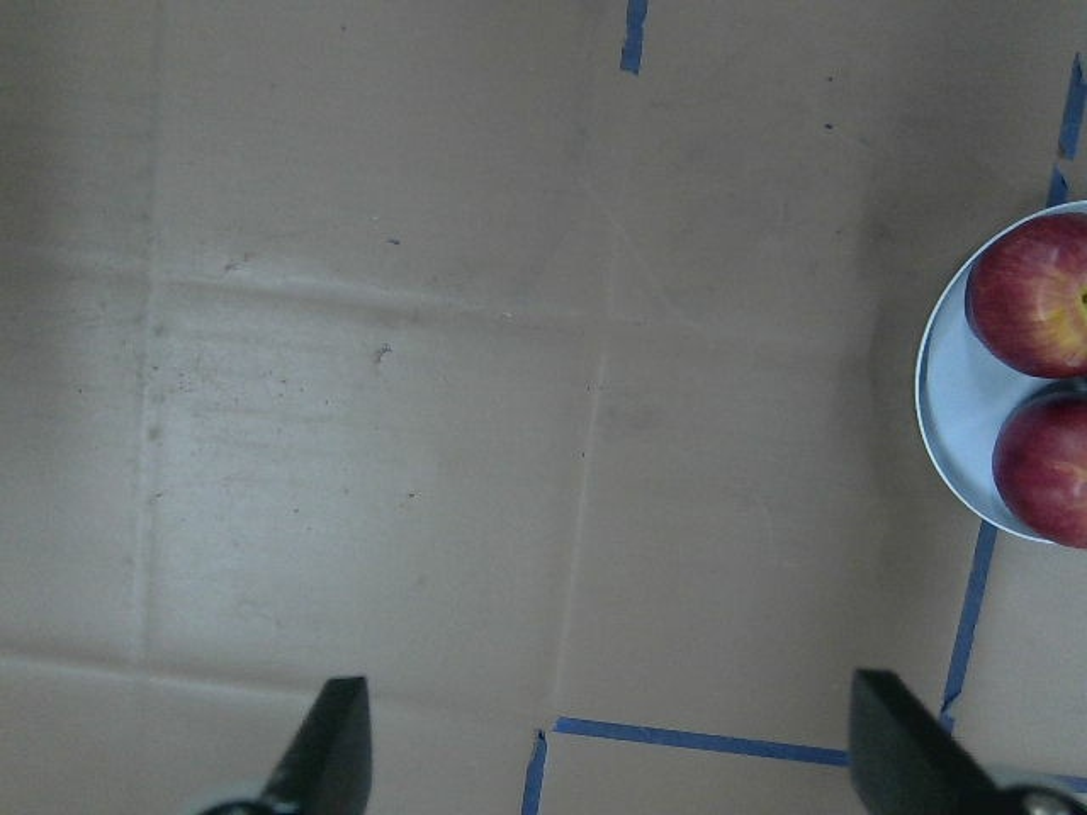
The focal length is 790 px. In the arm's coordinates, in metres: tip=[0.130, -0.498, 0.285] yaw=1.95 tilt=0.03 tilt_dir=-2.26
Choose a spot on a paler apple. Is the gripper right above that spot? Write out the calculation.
Paler apple: pixel (1028, 281)
Spot straight below the gripper: (577, 468)
Error right in the image ≈ 0.206 m
Error up in the image ≈ 0.092 m
Image right, in the arm's axes = (cos(yaw), sin(yaw)) = (cos(1.95), sin(1.95)) = (-0.370, 0.929)
Image up, in the arm's axes = (-sin(yaw), cos(yaw)) = (-0.929, -0.370)
Move = error right · image right + error up · image up = 0.206 · (-0.370, 0.929) + 0.092 · (-0.929, -0.370) = (-0.162, 0.157) m
Goal = tip + move = (0.130, -0.498) + (-0.162, 0.157) = (-0.032, -0.341) m
Distance to move = √((-0.162)² + 0.157²) = 0.226 m
Lined up (within 0.02 m)? 0.226 ≥ 0.02, so no
